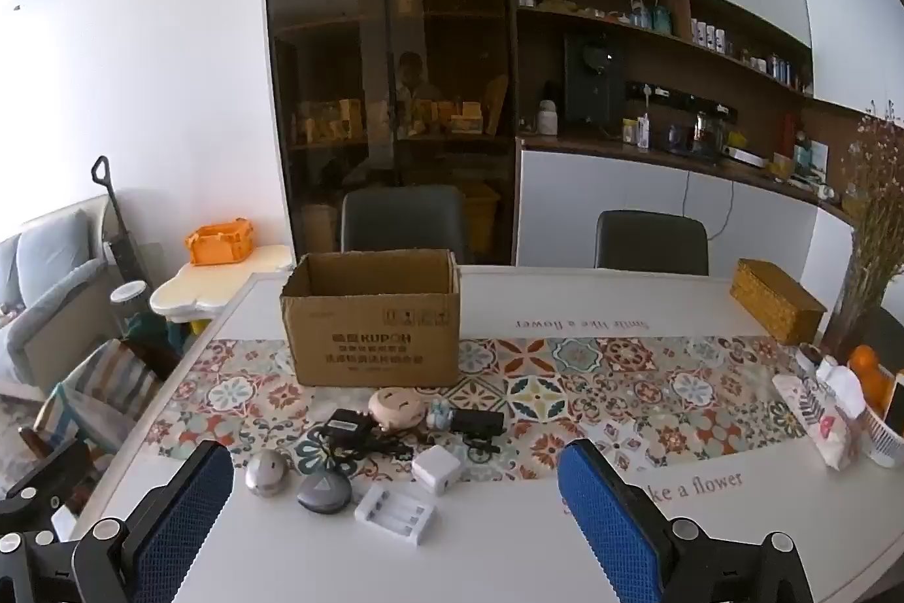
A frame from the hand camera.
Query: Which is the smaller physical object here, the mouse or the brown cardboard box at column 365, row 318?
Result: mouse
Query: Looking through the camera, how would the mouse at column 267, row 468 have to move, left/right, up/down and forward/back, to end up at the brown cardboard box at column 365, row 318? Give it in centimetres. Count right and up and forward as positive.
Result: [10.8, 17.3, 8.3]
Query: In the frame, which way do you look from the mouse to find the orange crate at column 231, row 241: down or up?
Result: up
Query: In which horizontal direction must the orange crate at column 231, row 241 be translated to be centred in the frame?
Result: right
